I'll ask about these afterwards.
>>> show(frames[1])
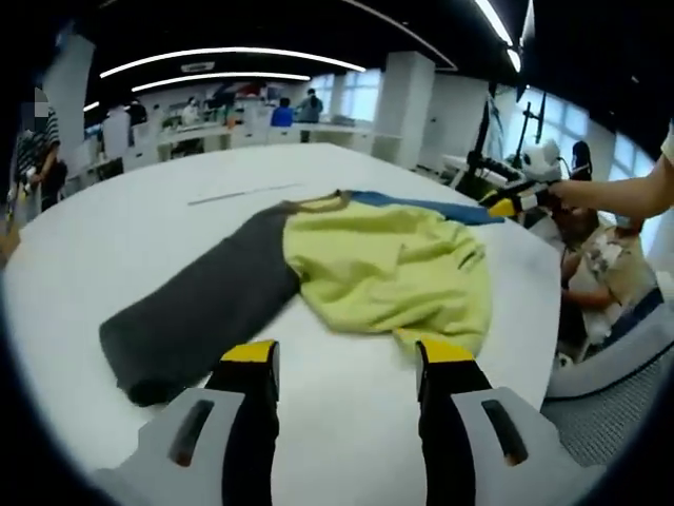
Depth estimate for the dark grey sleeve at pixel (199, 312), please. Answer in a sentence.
The distance between the lens and the dark grey sleeve at pixel (199, 312) is 16.7 cm.
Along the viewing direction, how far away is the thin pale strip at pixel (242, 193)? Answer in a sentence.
Measured from the camera, the thin pale strip at pixel (242, 193) is 41.6 cm away.
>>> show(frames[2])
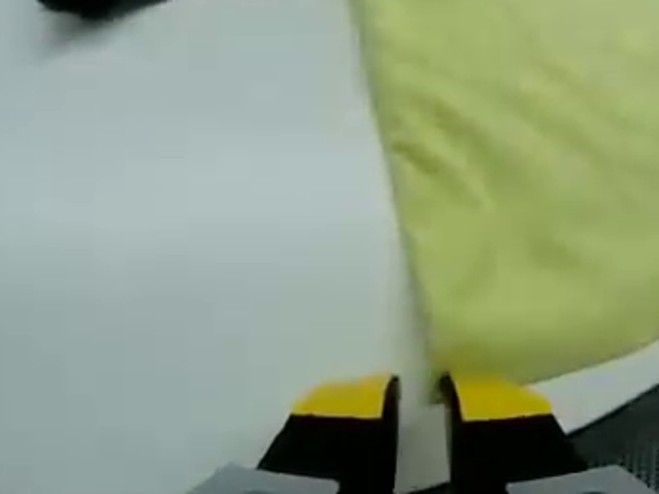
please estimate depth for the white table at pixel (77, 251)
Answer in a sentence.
Relative to the camera, the white table at pixel (77, 251) sits at a depth of 13.2 cm.
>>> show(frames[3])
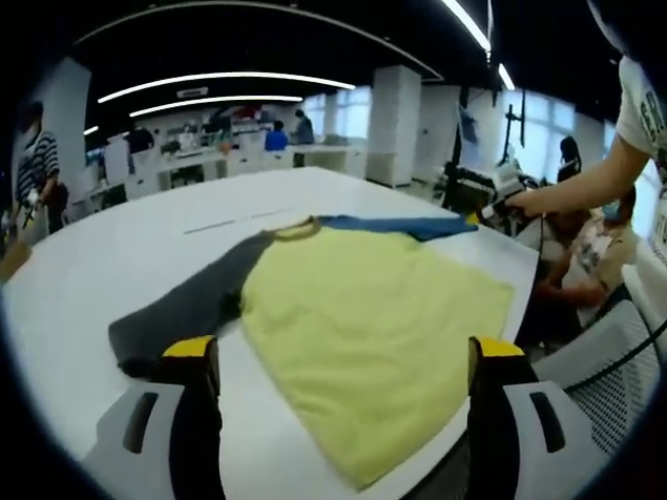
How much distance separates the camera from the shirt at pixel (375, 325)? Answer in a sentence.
The shirt at pixel (375, 325) lies at roughly 24.9 cm from the camera.
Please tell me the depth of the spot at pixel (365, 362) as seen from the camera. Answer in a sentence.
The estimated depth of the spot at pixel (365, 362) from the camera is 20.2 cm.
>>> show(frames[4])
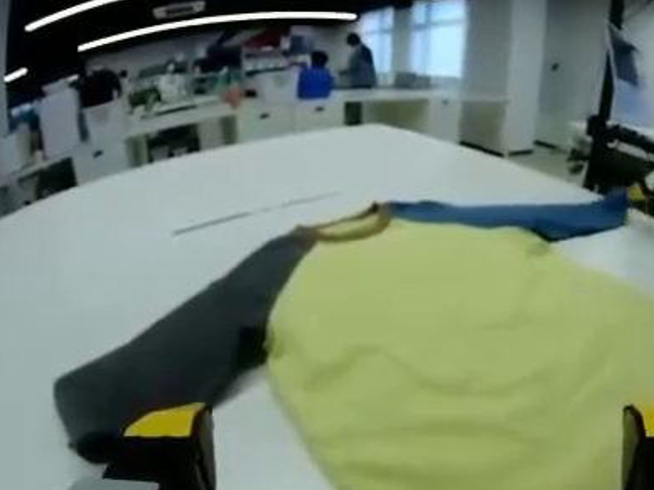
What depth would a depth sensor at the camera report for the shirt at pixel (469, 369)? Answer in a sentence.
The image puts the shirt at pixel (469, 369) at a depth of 23.6 cm.
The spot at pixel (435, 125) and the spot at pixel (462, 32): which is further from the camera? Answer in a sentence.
Between the spot at pixel (435, 125) and the spot at pixel (462, 32), the greater distance from the camera belongs to the spot at pixel (462, 32).
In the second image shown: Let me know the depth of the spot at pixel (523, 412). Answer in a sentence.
The camera sees the spot at pixel (523, 412) at a depth of 8.4 cm.
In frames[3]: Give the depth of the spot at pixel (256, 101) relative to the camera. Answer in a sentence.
The distance between the lens and the spot at pixel (256, 101) is 452.8 cm.
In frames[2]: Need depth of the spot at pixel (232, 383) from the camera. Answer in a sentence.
The depth of the spot at pixel (232, 383) is 12.4 cm.
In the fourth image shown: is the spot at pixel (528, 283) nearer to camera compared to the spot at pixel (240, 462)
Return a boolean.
false
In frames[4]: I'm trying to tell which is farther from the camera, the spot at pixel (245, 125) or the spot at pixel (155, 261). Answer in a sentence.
Of the two, the spot at pixel (245, 125) and the spot at pixel (155, 261), the farther is the spot at pixel (245, 125).
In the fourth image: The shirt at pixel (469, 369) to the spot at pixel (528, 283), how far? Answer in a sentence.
The estimated distance from the spot at pixel (528, 283) to the shirt at pixel (469, 369) is 14.3 cm.
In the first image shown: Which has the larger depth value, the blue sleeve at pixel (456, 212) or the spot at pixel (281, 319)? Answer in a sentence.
Between the blue sleeve at pixel (456, 212) and the spot at pixel (281, 319), the one lying at greater depth is the blue sleeve at pixel (456, 212).
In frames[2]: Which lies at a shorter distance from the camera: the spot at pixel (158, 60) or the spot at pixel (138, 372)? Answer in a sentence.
When the spot at pixel (158, 60) and the spot at pixel (138, 372) are compared by distance to the camera, the closer is the spot at pixel (138, 372).
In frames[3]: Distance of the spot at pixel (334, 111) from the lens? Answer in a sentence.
The spot at pixel (334, 111) is at a depth of 477.3 cm.
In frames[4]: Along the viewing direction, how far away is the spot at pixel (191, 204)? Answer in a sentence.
The image puts the spot at pixel (191, 204) at a depth of 61.2 cm.
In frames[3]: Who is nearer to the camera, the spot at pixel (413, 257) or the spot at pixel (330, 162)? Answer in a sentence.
Of the spot at pixel (413, 257) and the spot at pixel (330, 162), nearest the camera position is the spot at pixel (413, 257).
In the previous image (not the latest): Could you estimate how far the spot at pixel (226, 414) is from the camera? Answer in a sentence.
As far as I can tell, the spot at pixel (226, 414) is 14.2 cm from the camera.
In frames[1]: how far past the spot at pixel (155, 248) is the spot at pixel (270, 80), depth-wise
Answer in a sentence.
The depth of the spot at pixel (270, 80) exceeds that of the spot at pixel (155, 248) by 388.7 cm.
